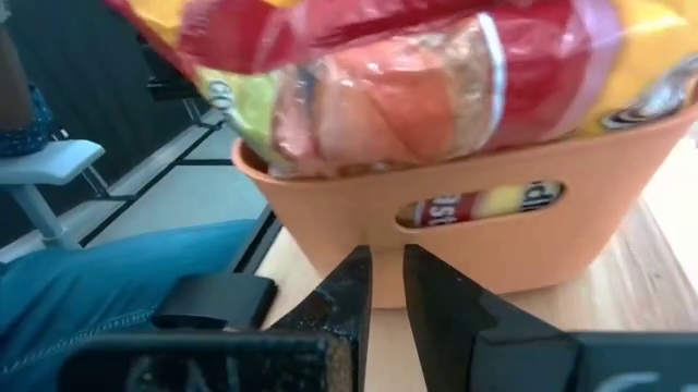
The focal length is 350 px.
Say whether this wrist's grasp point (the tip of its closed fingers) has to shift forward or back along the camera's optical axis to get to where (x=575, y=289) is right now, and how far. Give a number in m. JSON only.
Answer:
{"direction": "forward", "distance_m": 0.030}

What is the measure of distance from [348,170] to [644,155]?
73 mm

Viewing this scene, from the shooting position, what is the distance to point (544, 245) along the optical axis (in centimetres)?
11.4

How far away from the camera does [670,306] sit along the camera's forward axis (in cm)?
12.6

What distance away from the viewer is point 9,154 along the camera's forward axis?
56.4 cm

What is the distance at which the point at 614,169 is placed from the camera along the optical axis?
0.292 feet

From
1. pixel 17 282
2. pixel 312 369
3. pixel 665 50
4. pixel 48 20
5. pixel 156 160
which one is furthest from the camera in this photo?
pixel 156 160

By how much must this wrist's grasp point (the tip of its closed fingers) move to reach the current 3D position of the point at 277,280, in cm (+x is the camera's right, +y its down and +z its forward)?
(-4.7, 2.3, 6.5)

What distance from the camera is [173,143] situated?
2.40m

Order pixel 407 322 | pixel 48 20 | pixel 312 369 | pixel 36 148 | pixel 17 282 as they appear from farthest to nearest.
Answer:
pixel 48 20, pixel 36 148, pixel 17 282, pixel 407 322, pixel 312 369

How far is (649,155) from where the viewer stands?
0.09 m

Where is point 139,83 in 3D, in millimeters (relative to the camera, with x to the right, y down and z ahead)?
(-1290, -697, 2132)

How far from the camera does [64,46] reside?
1.74 metres

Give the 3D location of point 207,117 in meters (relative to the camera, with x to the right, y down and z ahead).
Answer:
(-1.090, -0.615, 2.684)

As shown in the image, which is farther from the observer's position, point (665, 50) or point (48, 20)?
point (48, 20)

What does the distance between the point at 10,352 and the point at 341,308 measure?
1.835 feet

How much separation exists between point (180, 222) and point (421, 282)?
178.9 cm

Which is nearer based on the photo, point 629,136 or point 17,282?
point 629,136

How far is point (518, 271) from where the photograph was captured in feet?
0.41

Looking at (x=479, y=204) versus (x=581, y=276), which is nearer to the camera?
(x=479, y=204)

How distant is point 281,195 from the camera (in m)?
0.10

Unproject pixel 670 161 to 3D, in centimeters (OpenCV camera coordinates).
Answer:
(16.7, -1.9, 18.3)

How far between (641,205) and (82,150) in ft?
2.30

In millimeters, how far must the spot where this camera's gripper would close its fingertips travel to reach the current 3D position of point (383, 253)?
6

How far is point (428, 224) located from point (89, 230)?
214.0 cm

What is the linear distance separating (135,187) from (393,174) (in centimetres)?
229.7

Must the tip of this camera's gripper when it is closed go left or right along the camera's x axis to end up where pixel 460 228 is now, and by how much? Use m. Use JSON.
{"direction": "right", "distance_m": 0.023}
